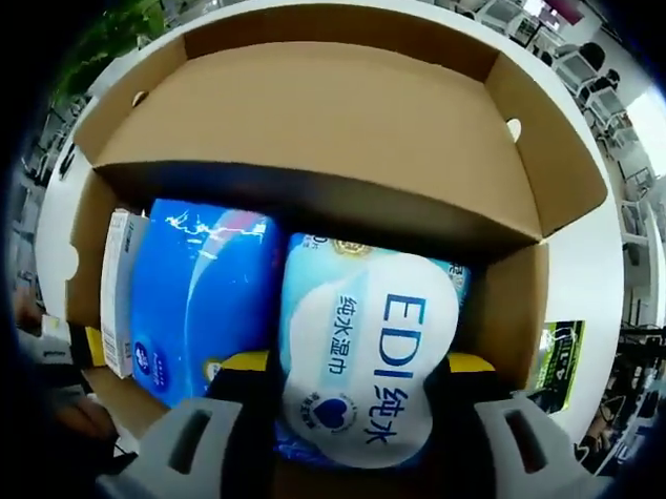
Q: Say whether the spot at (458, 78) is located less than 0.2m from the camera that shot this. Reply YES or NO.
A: YES
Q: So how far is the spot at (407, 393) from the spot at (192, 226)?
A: Straight line: 0.131m.
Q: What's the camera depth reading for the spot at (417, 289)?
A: That's 0.088m.
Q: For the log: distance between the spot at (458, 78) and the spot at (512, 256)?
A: I get 0.131m.
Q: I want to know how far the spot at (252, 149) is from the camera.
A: Roughly 0.071m from the viewpoint.
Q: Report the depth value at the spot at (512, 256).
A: Around 0.077m.
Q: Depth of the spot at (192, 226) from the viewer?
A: The depth is 0.097m.
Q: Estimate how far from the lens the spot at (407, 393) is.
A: Roughly 0.080m.
